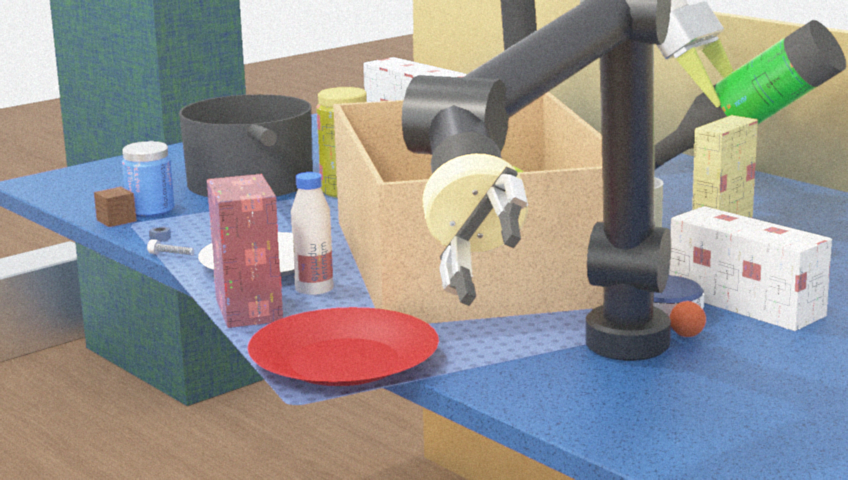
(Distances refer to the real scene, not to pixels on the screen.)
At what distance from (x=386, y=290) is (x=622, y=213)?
296 mm

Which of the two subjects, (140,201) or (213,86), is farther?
(213,86)

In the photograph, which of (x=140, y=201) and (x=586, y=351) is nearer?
(x=586, y=351)

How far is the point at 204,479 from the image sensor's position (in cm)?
299.0

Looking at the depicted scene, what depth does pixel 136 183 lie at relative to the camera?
2052 mm

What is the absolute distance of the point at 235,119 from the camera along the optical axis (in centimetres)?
229.7

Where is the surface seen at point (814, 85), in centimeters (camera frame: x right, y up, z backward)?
(49.6, 19.6, -183.6)

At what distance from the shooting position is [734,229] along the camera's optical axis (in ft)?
5.452

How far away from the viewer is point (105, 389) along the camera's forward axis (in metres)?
3.430

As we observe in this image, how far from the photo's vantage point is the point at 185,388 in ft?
10.855

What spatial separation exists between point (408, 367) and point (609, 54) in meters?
0.376

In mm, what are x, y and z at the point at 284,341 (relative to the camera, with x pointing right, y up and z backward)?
(-153, -112, -1588)

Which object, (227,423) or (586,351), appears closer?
(586,351)

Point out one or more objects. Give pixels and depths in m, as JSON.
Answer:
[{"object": "box", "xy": [245, 250], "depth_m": 1.635}, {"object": "nut", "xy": [160, 233], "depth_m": 1.958}]

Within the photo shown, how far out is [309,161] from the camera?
7.222ft

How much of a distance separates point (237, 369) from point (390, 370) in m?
1.925

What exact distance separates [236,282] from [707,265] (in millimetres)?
546

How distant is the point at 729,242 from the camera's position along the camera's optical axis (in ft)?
5.422
